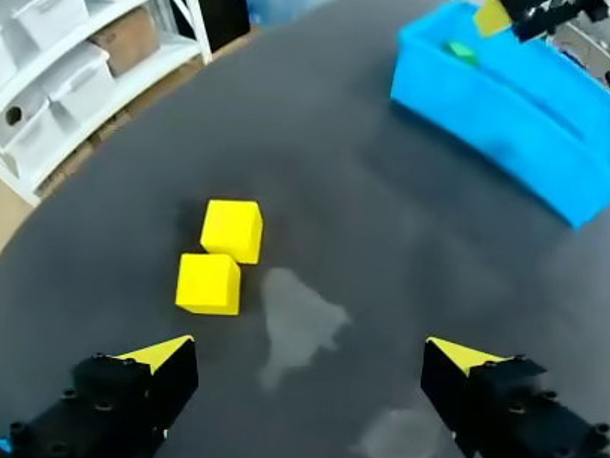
whats closer to the camera the spot at column 382, row 227 or the spot at column 357, row 102 The spot at column 382, row 227.
Judging from the image, how far is the spot at column 58, row 355 from the spot at column 108, row 99? Around 1359 millimeters.
Work out how far the spot at column 261, row 382 is from the camera's viewpoint. Around 171 millimeters.
So how far away from us is the spot at column 545, row 215 in this picture? Around 216 millimeters.
